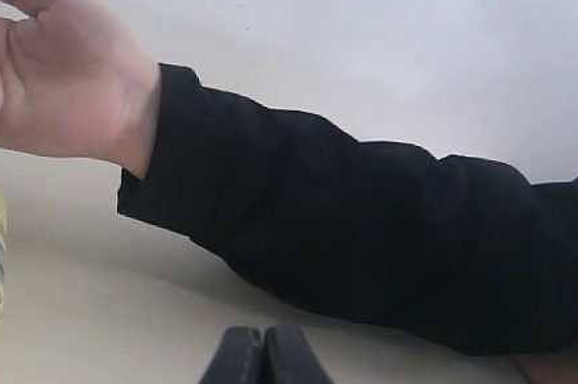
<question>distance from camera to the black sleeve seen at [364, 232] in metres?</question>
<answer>0.382 m</answer>
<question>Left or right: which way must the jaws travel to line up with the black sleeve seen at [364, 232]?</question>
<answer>Right</answer>
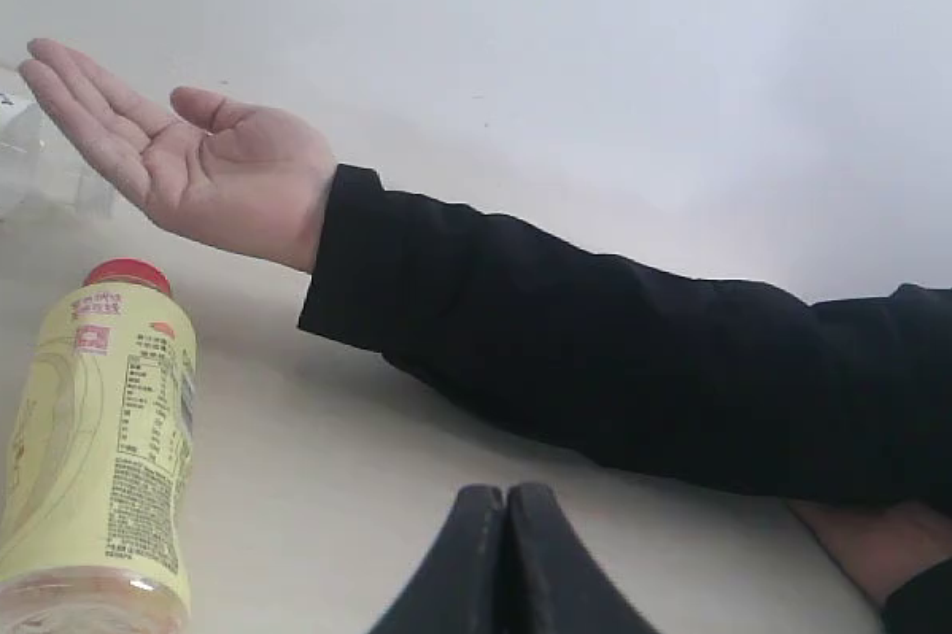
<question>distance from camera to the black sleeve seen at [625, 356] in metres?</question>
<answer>0.386 m</answer>
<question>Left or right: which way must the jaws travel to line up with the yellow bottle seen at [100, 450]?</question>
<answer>Left</answer>
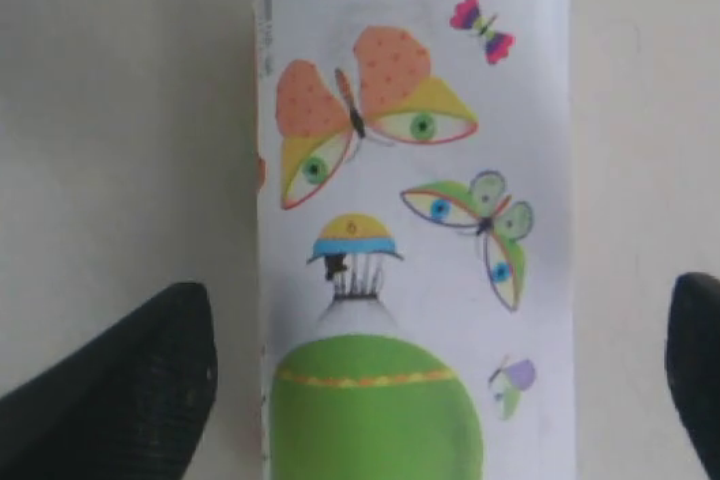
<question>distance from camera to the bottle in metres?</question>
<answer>0.114 m</answer>
